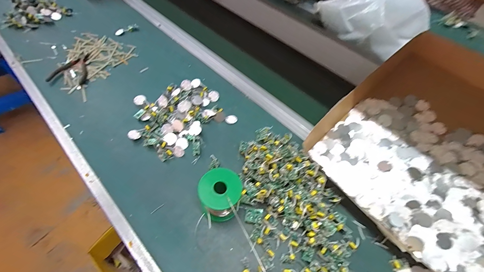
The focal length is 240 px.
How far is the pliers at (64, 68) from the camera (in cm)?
59.9
